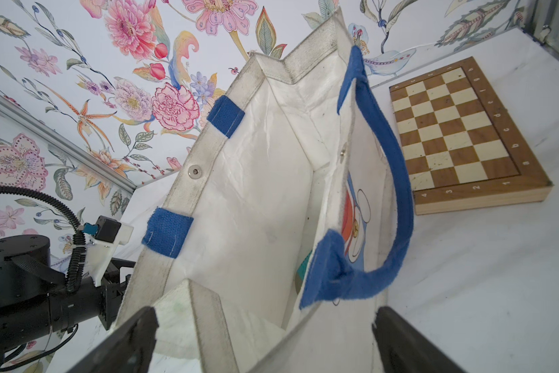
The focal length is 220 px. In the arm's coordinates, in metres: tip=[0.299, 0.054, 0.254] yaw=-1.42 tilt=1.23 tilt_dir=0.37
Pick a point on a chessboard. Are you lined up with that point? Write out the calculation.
Chessboard: pixel (471, 162)
Spot straight below the gripper: (369, 369)
Offset right in the picture ≈ 0.177 m
Offset up in the picture ≈ 0.189 m
Picture right, in the arm's axes = (cos(yaw), sin(yaw)) = (cos(-1.42), sin(-1.42)) = (0.150, -0.989)
Picture up, in the arm's axes = (-sin(yaw), cos(yaw)) = (0.989, 0.150)
Move = offset right · picture right + offset up · picture up = 0.177 · (0.150, -0.989) + 0.189 · (0.989, 0.150) = (0.213, -0.147) m
Goal = tip + move = (0.299, 0.054) + (0.213, -0.147) = (0.512, -0.093) m
Distance to move = √(0.213² + (-0.147)²) = 0.259 m
Lined up (within 0.02 m)? 0.259 ≥ 0.02, so no
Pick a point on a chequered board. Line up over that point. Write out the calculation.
Chequered board: pixel (453, 148)
Spot straight below the gripper: (369, 369)
Offset right in the picture ≈ 0.172 m
Offset up in the picture ≈ 0.218 m
Picture right, in the arm's axes = (cos(yaw), sin(yaw)) = (cos(-1.42), sin(-1.42)) = (0.150, -0.989)
Picture up, in the arm's axes = (-sin(yaw), cos(yaw)) = (0.989, 0.150)
Move = offset right · picture right + offset up · picture up = 0.172 · (0.150, -0.989) + 0.218 · (0.989, 0.150) = (0.241, -0.137) m
Goal = tip + move = (0.299, 0.054) + (0.241, -0.137) = (0.540, -0.083) m
Distance to move = √(0.241² + (-0.137)²) = 0.277 m
Lined up already (within 0.02 m)? 0.277 ≥ 0.02, so no
